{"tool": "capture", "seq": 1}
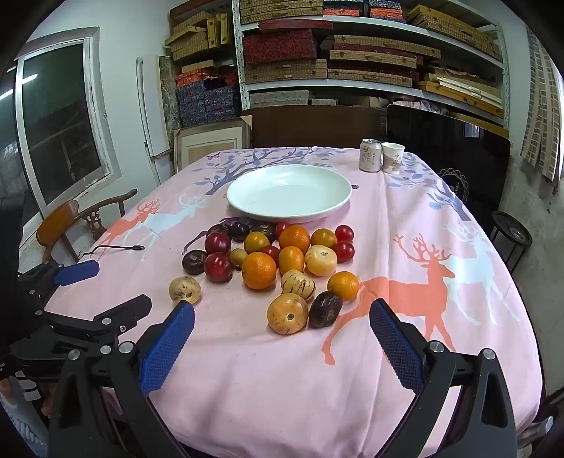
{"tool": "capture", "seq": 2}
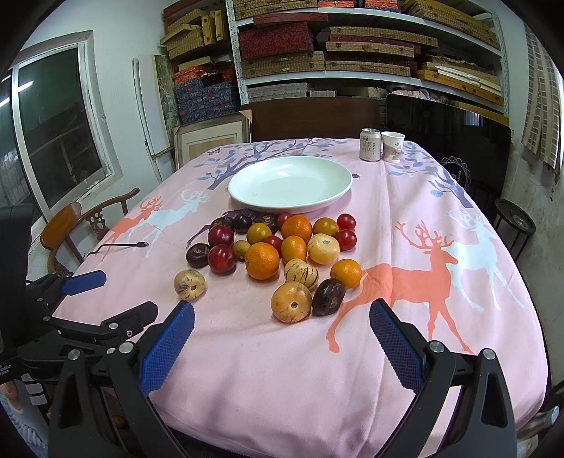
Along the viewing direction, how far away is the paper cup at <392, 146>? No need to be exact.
52 cm
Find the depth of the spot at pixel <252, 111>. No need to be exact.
124 cm
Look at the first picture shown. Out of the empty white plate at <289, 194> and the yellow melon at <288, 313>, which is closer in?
the yellow melon
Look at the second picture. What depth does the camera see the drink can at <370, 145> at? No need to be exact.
53 cm
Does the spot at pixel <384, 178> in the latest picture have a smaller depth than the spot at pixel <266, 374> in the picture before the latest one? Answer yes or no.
no
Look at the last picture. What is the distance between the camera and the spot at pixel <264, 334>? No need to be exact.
21 cm
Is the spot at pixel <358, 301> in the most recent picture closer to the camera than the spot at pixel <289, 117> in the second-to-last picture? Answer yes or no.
yes
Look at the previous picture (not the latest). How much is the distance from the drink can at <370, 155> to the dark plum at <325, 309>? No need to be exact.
50 cm
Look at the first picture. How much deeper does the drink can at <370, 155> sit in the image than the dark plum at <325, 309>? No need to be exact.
34 cm
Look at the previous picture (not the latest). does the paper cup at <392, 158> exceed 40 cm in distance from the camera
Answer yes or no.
yes
